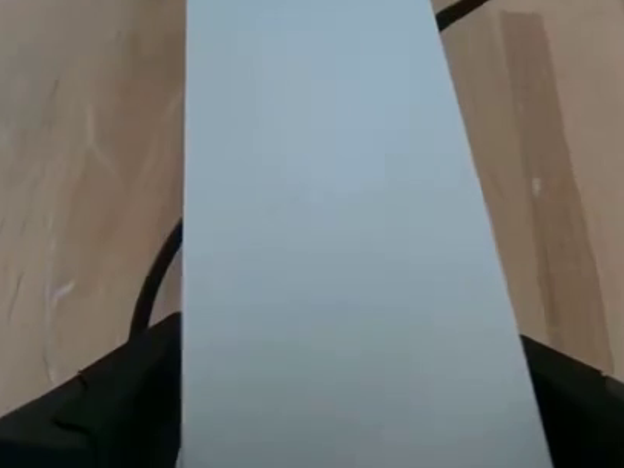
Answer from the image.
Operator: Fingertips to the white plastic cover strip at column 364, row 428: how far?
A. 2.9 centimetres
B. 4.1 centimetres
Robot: B
